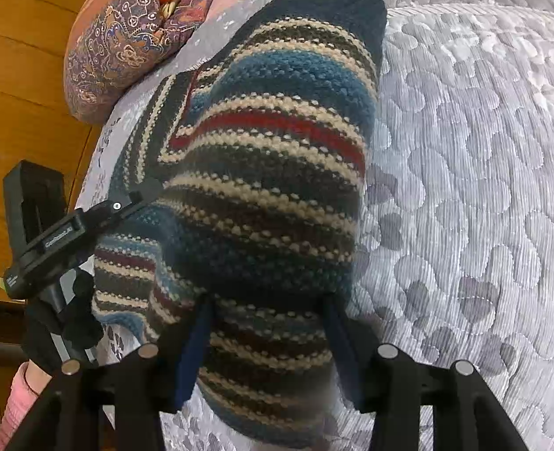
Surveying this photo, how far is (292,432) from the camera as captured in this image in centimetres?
12.0

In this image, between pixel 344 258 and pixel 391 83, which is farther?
pixel 391 83

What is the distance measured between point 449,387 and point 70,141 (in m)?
2.090

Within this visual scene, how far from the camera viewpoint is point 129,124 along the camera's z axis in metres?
0.498

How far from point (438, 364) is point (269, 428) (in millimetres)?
100

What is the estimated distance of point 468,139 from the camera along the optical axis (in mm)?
129

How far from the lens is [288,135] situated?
11.5 centimetres

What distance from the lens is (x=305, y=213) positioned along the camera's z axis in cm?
11.6

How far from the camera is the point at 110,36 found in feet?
1.183

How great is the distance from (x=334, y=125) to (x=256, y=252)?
2.68 inches

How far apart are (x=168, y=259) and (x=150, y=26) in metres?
0.459

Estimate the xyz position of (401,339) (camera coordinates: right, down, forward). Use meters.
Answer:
(0.071, 0.064, 0.134)

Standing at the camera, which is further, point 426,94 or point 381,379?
point 426,94

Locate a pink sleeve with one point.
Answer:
(15,408)

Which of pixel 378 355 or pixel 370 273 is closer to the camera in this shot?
pixel 378 355

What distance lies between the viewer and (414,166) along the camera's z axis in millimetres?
150

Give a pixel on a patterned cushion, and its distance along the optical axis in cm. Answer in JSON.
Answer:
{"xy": [124, 46], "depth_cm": 37.8}

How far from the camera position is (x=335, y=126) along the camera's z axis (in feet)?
0.387

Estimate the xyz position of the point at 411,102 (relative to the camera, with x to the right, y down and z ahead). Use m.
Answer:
(0.092, -0.084, 0.156)
